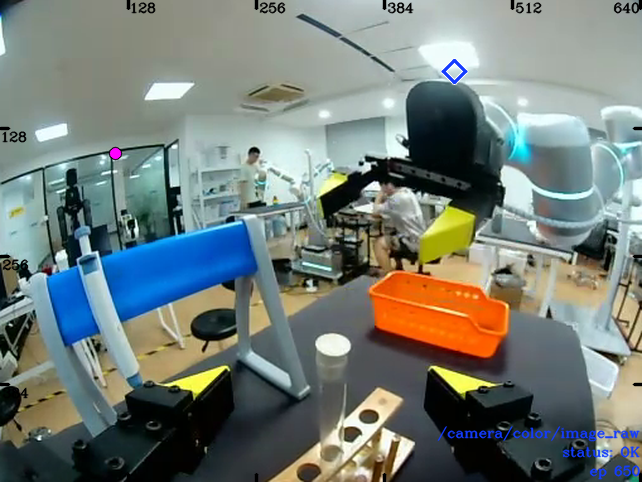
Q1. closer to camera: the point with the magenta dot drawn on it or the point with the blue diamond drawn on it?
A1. The point with the blue diamond drawn on it.

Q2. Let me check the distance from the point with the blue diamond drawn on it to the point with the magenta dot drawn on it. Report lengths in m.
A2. 6.09 metres.

